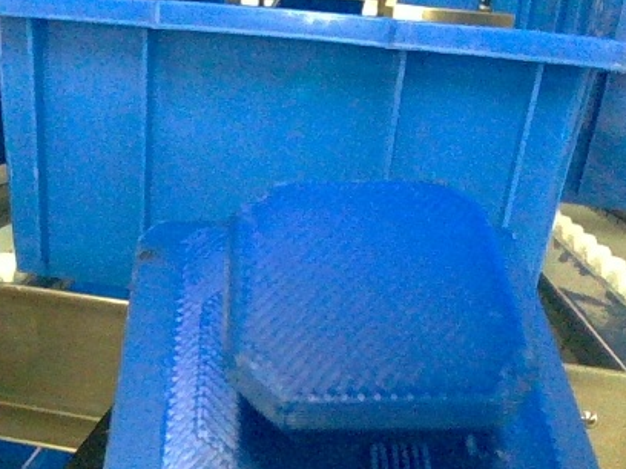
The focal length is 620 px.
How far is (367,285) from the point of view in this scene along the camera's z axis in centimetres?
6.8

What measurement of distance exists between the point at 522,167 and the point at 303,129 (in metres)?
0.12

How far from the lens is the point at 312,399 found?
0.201ft

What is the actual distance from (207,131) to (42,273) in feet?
0.45

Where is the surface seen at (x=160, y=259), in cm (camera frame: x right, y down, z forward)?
(-1.9, 0.3, 7.5)

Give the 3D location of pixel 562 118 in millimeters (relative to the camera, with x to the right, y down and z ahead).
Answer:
(125, -59, 326)

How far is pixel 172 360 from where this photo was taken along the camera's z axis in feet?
0.22

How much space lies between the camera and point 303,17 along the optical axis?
30.9cm

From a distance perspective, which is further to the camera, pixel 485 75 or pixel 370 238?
pixel 485 75

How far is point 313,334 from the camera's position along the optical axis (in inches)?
2.58

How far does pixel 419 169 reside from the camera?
33.5 cm

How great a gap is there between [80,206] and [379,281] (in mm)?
314

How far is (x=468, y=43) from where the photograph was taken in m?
0.30

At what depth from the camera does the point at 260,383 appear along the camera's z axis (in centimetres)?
6.2

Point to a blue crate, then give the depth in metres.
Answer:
(276, 134), 0.331 metres

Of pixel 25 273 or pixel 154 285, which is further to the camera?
pixel 25 273

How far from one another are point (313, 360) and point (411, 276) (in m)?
0.01
